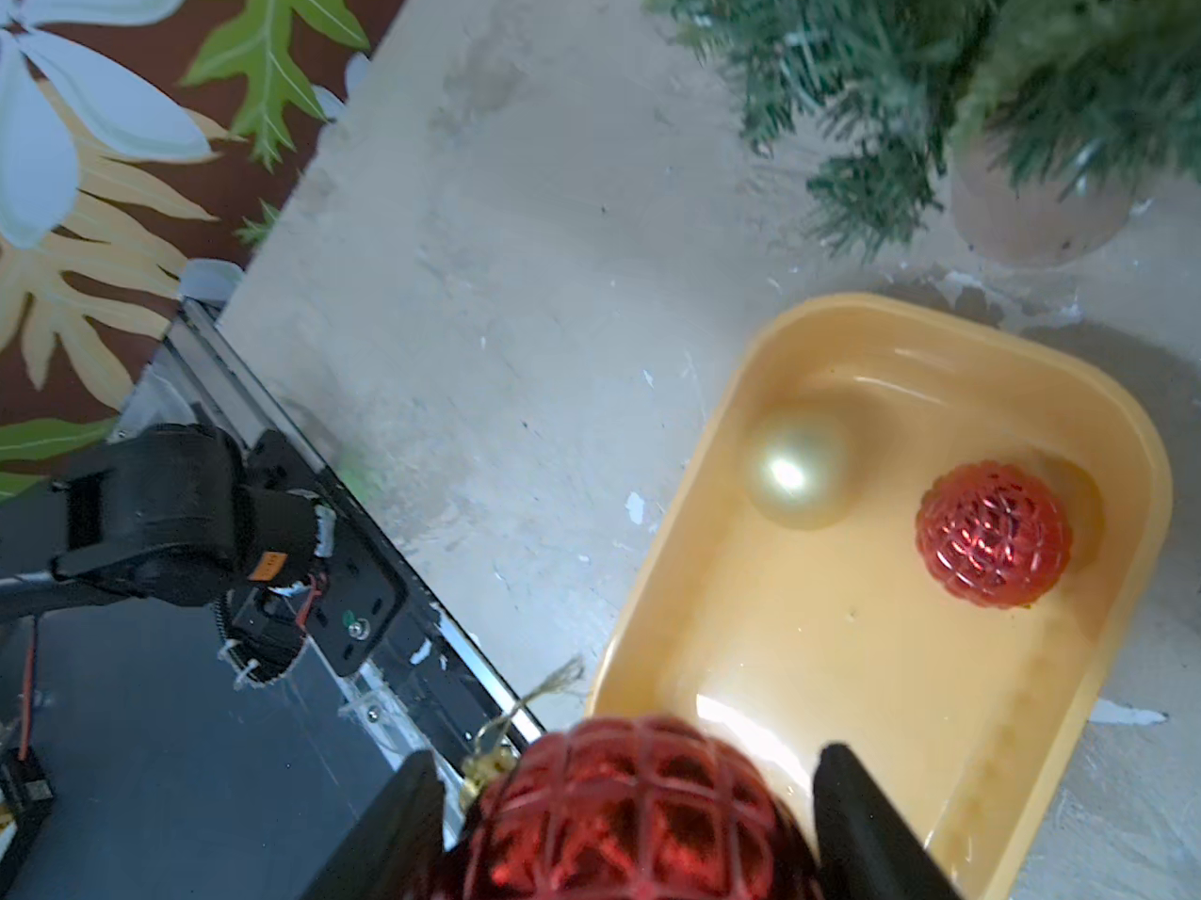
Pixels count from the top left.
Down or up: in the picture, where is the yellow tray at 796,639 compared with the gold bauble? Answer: Down
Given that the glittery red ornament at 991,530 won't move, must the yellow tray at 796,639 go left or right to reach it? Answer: Right
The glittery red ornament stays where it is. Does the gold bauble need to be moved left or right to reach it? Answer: Right
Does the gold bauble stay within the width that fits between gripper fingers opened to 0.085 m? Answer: Yes
